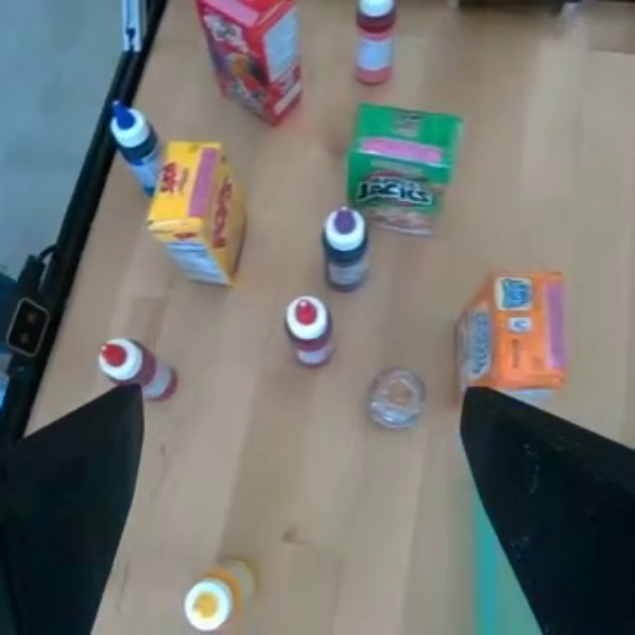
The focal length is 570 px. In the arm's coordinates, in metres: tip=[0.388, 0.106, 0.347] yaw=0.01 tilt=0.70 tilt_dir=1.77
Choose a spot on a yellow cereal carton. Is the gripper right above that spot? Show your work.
Yellow cereal carton: pixel (196, 212)
Going straight down, the gripper lands at: (339, 485)
Error right in the image ≈ -0.088 m
Error up in the image ≈ 0.175 m
Image right, in the arm's axes = (cos(yaw), sin(yaw)) = (cos(0.01), sin(0.01)) = (1.000, 0.010)
Image up, in the arm's axes = (-sin(yaw), cos(yaw)) = (-0.010, 1.000)
Move = error right × image right + error up × image up = -0.088 × (1.000, 0.010) + 0.175 × (-0.010, 1.000) = (-0.090, 0.174) m
Goal = tip + move = (0.388, 0.106) + (-0.090, 0.174) = (0.298, 0.280) m
Distance to move = √((-0.090)² + 0.174²) = 0.196 m
Lined up (within 0.02 m)? 0.196 ≥ 0.02, so no
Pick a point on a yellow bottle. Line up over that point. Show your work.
Yellow bottle: pixel (219, 593)
Going straight down, the gripper lands at: (339, 485)
Error right in the image ≈ -0.073 m
Error up in the image ≈ -0.067 m
Image right, in the arm's axes = (cos(yaw), sin(yaw)) = (cos(0.01), sin(0.01)) = (1.000, 0.010)
Image up, in the arm's axes = (-sin(yaw), cos(yaw)) = (-0.010, 1.000)
Move = error right × image right + error up × image up = -0.073 × (1.000, 0.010) + (-0.067) × (-0.010, 1.000) = (-0.072, -0.068) m
Goal = tip + move = (0.388, 0.106) + (-0.072, -0.068) = (0.316, 0.038) m
Distance to move = √((-0.072)² + (-0.068)²) = 0.099 m
Already lined up (within 0.02 m)? 0.099 ≥ 0.02, so no
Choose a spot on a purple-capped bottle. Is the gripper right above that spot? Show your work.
Purple-capped bottle: pixel (346, 226)
Going straight down, the gripper lands at: (339, 485)
Error right in the image ≈ 0.013 m
Error up in the image ≈ 0.170 m
Image right, in the arm's axes = (cos(yaw), sin(yaw)) = (cos(0.01), sin(0.01)) = (1.000, 0.010)
Image up, in the arm's axes = (-sin(yaw), cos(yaw)) = (-0.010, 1.000)
Move = error right × image right + error up × image up = 0.013 × (1.000, 0.010) + 0.170 × (-0.010, 1.000) = (0.011, 0.170) m
Goal = tip + move = (0.388, 0.106) + (0.011, 0.170) = (0.399, 0.276) m
Distance to move = √(0.011² + 0.170²) = 0.170 m
Lined up (within 0.02 m)? 0.170 ≥ 0.02, so no
